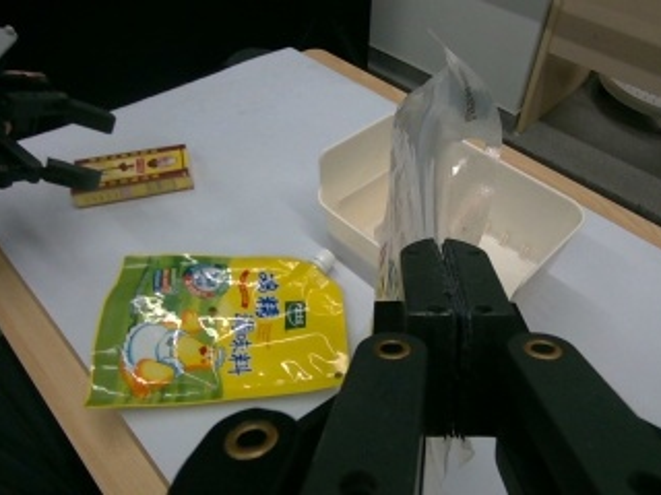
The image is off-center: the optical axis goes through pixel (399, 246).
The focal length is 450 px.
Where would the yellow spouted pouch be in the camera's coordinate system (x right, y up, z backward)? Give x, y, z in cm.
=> (-15.3, -6.9, -38.8)
